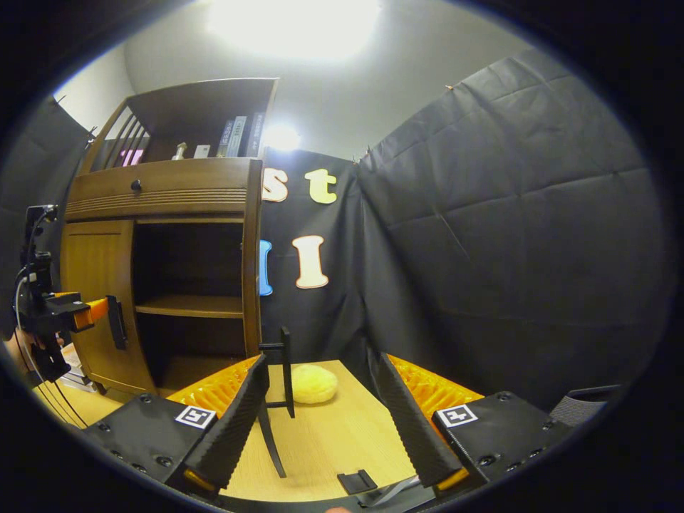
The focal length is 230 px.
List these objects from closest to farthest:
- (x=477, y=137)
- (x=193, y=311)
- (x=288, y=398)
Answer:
1. (x=288, y=398)
2. (x=193, y=311)
3. (x=477, y=137)

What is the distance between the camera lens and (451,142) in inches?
26.42

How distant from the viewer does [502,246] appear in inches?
19.70

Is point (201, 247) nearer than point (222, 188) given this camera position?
No

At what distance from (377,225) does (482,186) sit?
2.240 feet

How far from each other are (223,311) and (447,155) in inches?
35.07

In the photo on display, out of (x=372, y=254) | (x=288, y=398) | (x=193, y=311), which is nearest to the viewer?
(x=288, y=398)

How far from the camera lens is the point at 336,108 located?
4.258ft

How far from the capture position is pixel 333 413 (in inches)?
21.22

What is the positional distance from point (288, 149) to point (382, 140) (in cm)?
61.6

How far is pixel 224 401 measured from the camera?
0.250 feet

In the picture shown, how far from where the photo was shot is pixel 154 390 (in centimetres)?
34.2

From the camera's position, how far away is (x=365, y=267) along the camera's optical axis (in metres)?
1.255

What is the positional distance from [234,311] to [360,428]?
0.490m

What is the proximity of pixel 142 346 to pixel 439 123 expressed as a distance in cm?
127.1

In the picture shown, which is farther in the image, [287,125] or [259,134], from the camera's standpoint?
[287,125]

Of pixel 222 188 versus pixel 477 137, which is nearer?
pixel 222 188

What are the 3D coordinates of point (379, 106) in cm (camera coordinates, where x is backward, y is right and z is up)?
(-129.1, 29.2, 120.8)

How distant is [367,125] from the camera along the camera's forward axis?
4.757 ft

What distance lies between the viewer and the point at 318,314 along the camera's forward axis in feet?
4.300

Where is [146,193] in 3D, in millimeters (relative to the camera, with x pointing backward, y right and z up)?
(-357, -434, 167)

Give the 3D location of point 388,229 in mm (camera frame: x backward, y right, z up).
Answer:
(-1078, 225, 145)

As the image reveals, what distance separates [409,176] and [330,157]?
768 millimetres
